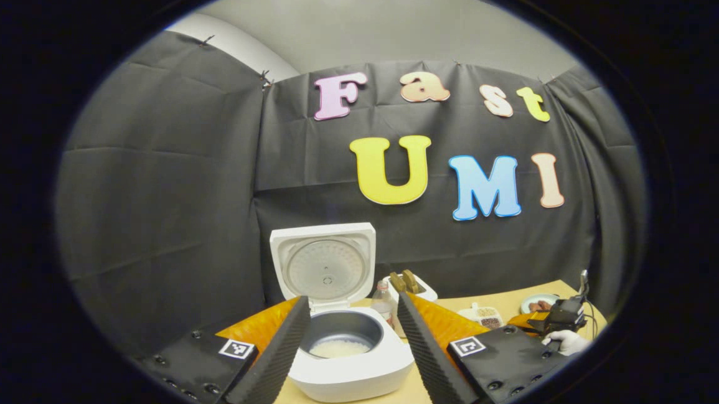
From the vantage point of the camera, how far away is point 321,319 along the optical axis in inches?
18.80

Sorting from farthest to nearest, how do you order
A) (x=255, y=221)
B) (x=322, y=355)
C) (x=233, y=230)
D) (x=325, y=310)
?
1. (x=255, y=221)
2. (x=233, y=230)
3. (x=325, y=310)
4. (x=322, y=355)

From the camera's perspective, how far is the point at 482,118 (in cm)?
79.5

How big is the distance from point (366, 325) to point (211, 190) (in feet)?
2.77

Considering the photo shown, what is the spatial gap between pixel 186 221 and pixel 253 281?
495 mm

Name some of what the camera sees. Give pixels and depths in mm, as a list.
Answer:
- open rice cooker (351, 333): 491 mm
- white rice cooker (351, 358): 279 mm

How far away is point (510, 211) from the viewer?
75.4 centimetres

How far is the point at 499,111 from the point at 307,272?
121.7 cm

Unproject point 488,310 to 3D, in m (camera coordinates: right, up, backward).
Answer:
(0.498, -0.453, -0.527)

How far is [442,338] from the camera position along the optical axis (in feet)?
0.24

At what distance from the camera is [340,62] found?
226.3 cm

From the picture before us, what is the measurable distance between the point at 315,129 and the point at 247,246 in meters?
0.78

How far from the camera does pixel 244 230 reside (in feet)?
2.84

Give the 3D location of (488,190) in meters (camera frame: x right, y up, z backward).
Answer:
(0.604, 0.071, -0.786)

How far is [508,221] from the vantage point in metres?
0.76

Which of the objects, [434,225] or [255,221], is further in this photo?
[255,221]

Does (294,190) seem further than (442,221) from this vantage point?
Yes

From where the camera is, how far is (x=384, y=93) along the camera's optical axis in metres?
0.92
